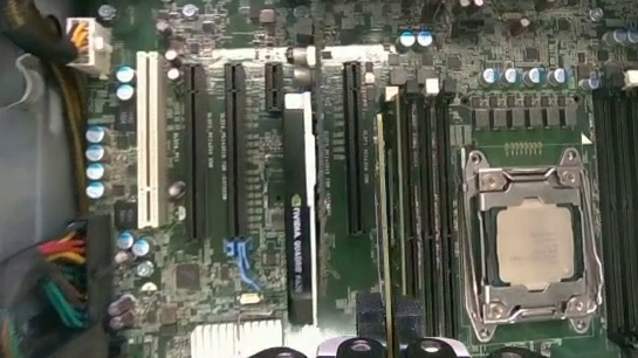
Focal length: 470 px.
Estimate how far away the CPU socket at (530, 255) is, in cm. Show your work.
Actual size: about 8.2 cm
Endpoints: (523, 168), (536, 319)
Size in the image = sqrt((536 - 523)^2 + (319 - 168)^2) = 152 px
Distance = focal length * actual size / size in the image = 470 * 8.2 / 152 = 25.4 cm
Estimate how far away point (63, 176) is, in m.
0.22
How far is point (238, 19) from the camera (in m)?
0.24
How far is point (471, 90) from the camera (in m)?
0.26
